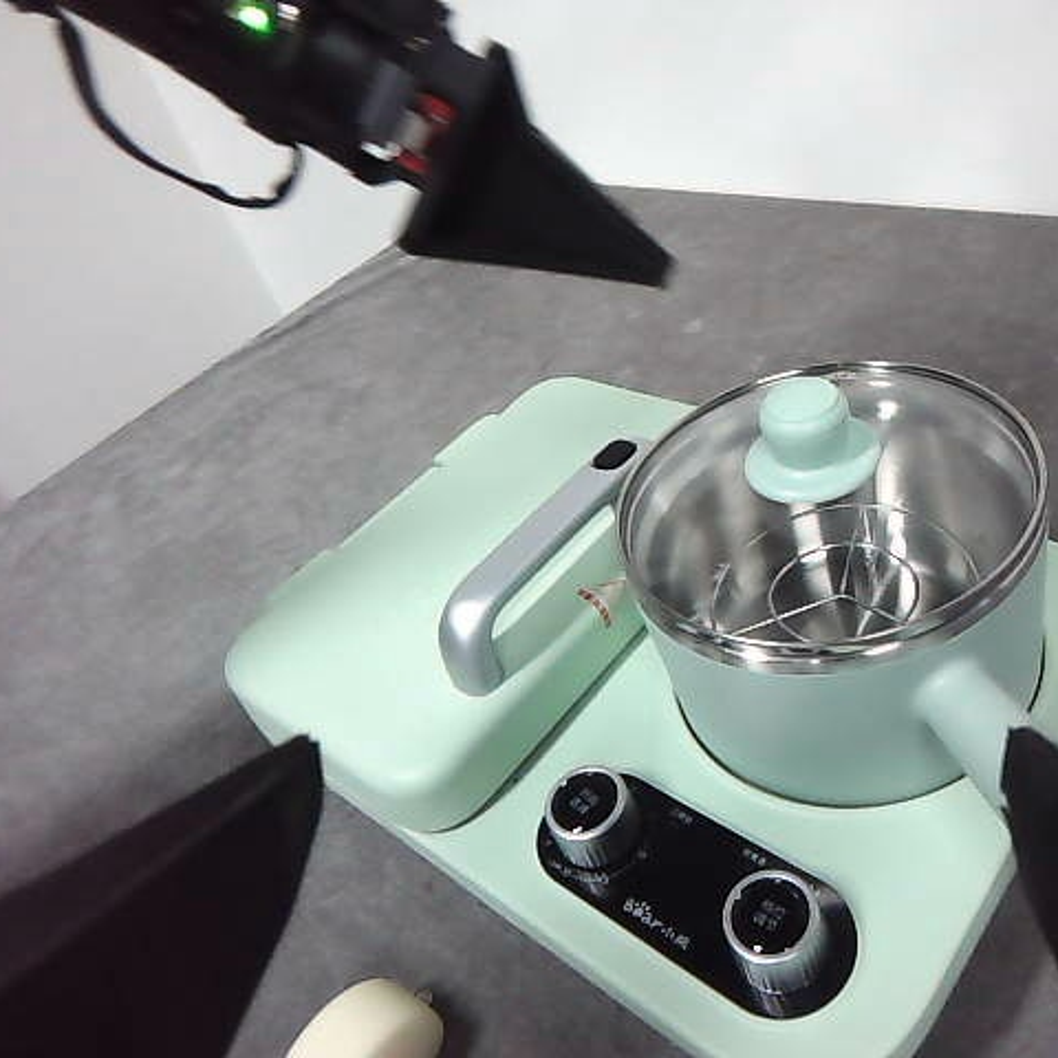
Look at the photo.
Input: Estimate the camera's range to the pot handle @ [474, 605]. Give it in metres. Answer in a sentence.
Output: Seen from the camera, the pot handle @ [474, 605] lies at a depth of 0.402 m.
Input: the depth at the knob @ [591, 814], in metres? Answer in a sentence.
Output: The depth of the knob @ [591, 814] is 0.374 m.
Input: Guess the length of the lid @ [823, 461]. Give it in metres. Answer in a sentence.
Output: The span of the lid @ [823, 461] along its longest direction is 0.153 m.
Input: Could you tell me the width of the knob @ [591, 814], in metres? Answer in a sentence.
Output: The knob @ [591, 814] is roughly 0.035 m across.
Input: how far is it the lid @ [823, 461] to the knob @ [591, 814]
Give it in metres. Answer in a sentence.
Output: From the lid @ [823, 461] to the knob @ [591, 814] it is 0.158 m.
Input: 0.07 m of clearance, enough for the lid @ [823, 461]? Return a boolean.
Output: false
